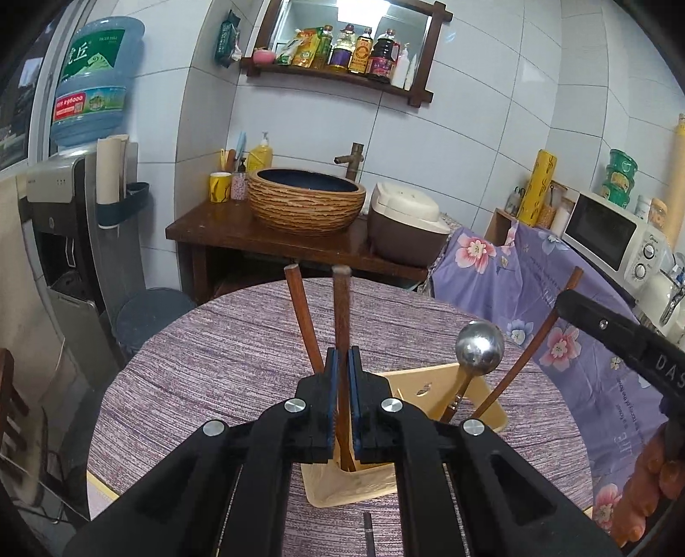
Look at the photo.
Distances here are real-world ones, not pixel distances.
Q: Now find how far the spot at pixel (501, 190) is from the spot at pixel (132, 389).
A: 146.9 centimetres
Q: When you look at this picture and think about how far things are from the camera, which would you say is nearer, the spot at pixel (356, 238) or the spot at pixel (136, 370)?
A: the spot at pixel (136, 370)
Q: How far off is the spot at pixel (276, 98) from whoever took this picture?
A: 83.0 centimetres
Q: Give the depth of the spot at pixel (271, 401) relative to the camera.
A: 29.9 centimetres
